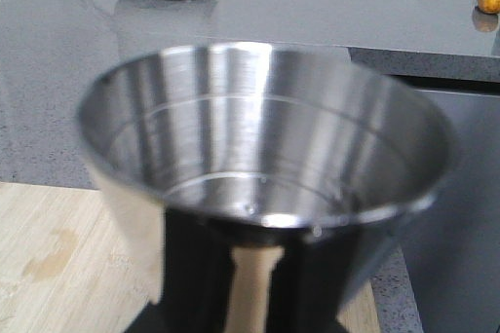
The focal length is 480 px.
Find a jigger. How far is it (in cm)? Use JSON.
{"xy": [281, 165], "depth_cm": 12.8}
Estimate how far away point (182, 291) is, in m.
0.066
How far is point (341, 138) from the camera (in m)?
0.116
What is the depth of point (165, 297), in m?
0.070
